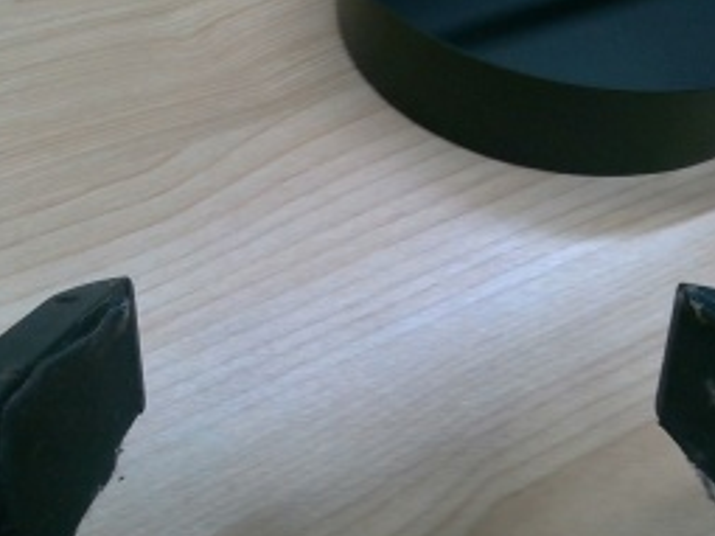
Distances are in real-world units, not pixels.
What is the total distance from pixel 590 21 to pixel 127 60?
0.15 meters

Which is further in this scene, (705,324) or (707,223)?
(707,223)

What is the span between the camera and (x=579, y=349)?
140mm

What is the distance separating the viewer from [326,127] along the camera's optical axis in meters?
0.18

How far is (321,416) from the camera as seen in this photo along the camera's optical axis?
0.434ft

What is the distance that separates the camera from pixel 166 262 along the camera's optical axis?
15.4 centimetres

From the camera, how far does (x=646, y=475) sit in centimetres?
12.5

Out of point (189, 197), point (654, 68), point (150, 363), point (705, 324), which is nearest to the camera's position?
point (705, 324)

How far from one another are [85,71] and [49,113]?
2.0 centimetres

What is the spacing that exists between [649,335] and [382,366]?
0.06 metres

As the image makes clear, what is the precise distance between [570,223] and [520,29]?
73mm

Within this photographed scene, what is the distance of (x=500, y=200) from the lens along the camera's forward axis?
162mm

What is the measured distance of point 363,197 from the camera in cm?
16.3

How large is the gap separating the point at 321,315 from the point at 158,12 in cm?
13.0

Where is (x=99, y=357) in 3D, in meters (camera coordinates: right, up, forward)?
(-0.035, -0.012, 0.080)

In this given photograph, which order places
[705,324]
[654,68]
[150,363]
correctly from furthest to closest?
[654,68], [150,363], [705,324]

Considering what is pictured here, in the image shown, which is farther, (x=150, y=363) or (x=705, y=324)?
(x=150, y=363)

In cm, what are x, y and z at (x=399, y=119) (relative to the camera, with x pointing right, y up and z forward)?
(1.2, 4.3, 17.8)

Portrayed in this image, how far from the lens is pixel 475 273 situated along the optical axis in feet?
0.49

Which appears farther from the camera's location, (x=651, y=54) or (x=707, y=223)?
(x=651, y=54)

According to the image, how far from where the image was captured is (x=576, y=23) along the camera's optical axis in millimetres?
195

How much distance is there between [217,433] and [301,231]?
0.181ft

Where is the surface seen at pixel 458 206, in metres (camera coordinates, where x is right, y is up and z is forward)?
(0.026, 0.016, 0.161)
